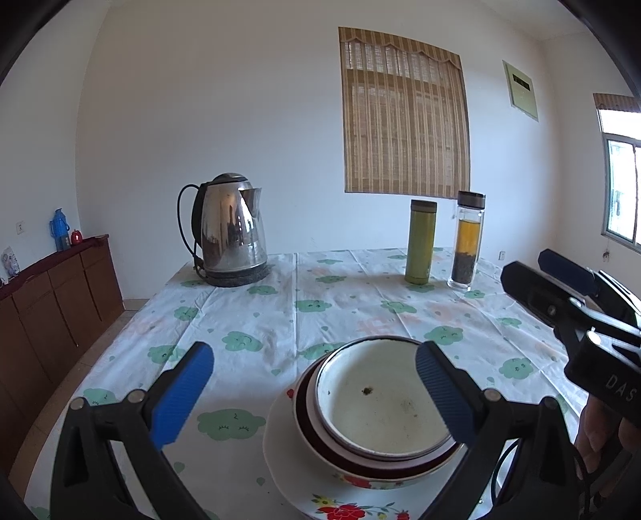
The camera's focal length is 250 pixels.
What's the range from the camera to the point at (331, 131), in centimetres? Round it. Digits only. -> 156
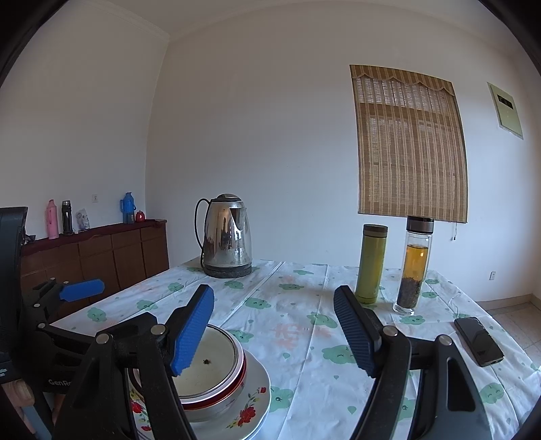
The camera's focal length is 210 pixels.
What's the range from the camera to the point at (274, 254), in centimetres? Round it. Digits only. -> 192
